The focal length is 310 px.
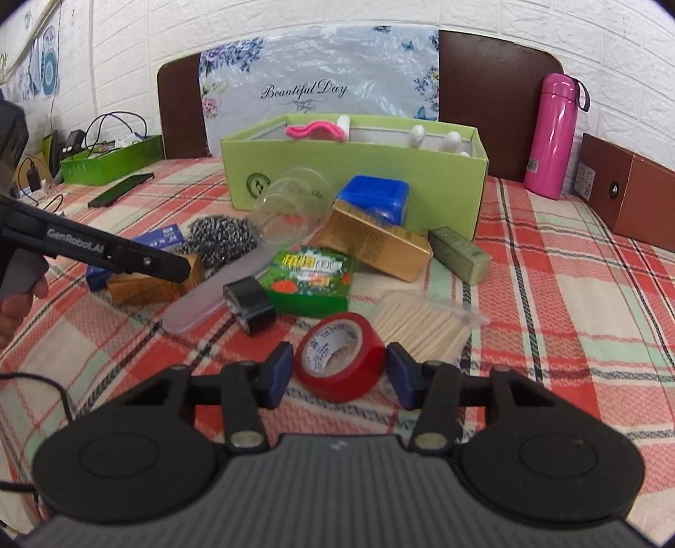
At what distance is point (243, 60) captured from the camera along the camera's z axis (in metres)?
0.491

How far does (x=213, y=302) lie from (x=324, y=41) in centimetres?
48.0

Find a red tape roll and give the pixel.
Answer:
[338, 358]

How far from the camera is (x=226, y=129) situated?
0.589 m

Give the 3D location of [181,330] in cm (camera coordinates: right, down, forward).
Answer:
(-10.9, 4.0, 19.7)

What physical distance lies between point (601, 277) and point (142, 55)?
1.026 m

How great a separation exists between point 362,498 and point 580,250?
1.168 ft

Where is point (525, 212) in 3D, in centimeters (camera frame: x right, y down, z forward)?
(23.7, -7.7, 34.3)

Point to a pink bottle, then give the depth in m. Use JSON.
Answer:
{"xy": [552, 139], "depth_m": 0.346}

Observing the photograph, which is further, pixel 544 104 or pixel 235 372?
pixel 544 104

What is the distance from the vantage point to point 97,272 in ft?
0.748

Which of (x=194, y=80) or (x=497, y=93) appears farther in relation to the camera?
(x=194, y=80)

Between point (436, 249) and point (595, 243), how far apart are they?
219 mm

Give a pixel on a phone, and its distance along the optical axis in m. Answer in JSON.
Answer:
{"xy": [120, 189], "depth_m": 0.474}

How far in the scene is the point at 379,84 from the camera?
1.486 ft

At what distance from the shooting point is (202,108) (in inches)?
22.78

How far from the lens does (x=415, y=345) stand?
0.180m

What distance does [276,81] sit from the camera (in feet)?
1.649

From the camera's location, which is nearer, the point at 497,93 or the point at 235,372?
the point at 235,372

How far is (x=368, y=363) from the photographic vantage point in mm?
126
